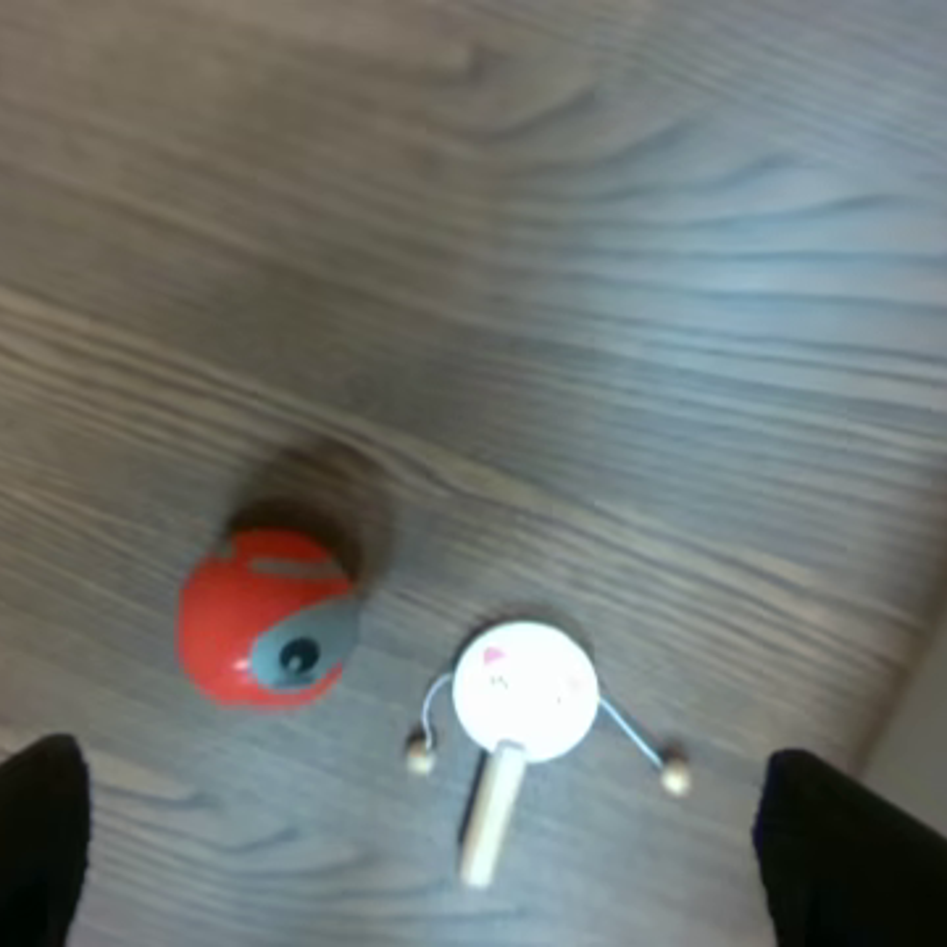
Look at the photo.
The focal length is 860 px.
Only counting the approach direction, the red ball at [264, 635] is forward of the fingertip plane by 13.4 centimeters.
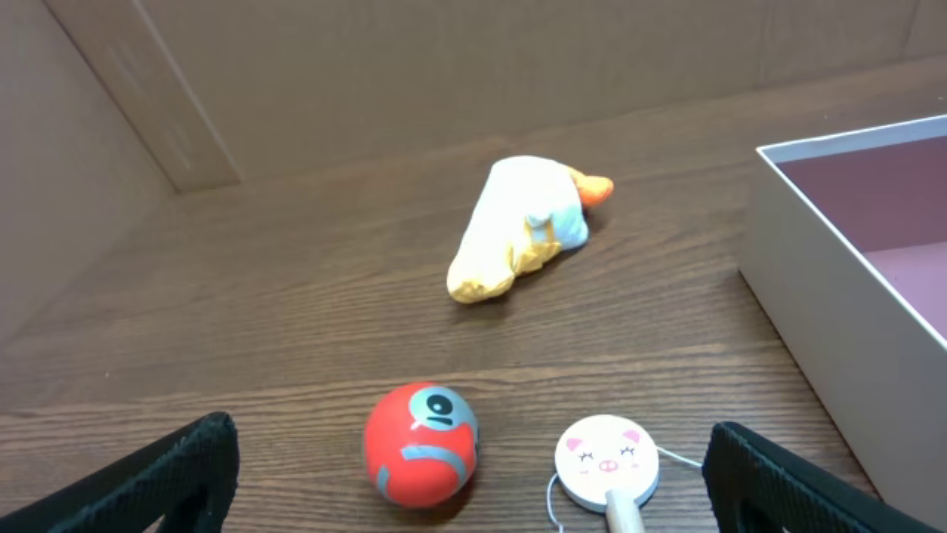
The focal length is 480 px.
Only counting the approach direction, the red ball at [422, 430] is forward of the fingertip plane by 9.5 centimeters.
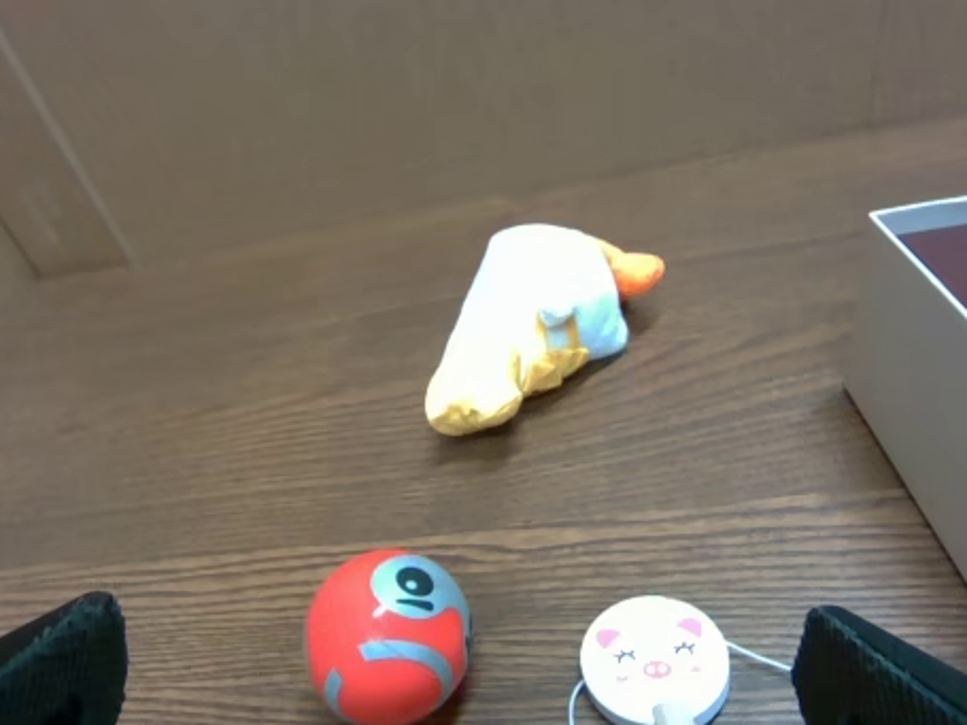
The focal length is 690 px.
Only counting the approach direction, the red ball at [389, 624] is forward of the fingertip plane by 9.4 centimeters.
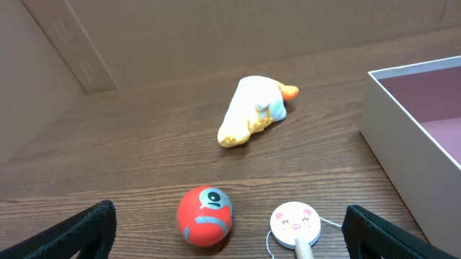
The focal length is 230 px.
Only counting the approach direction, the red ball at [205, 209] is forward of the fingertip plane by 9.4 centimeters.
